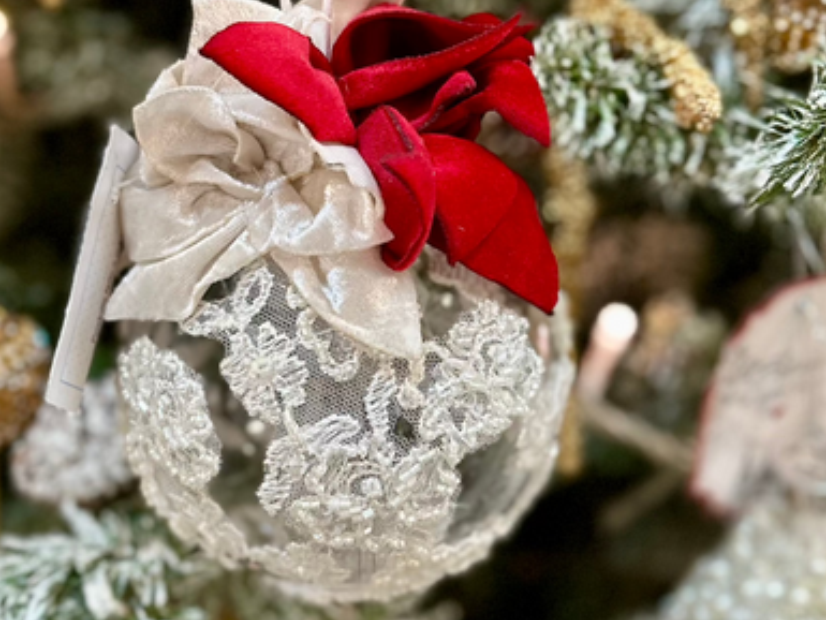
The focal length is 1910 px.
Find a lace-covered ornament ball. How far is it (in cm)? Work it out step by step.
Pixel: (348, 432)
Endpoints: (125, 445), (558, 423)
Size in pixels = √((558 − 125)² + (445 − 423)²) = 434 px
True size ≈ 8.0 cm
Depth = focal length × true size ÷ size in pixels = 1910 × 8.0 ÷ 434 = 35.2 cm
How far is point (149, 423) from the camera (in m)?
0.359
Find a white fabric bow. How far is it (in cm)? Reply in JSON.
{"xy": [256, 189], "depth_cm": 34.6}
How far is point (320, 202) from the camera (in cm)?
34.2
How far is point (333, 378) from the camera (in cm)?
34.2
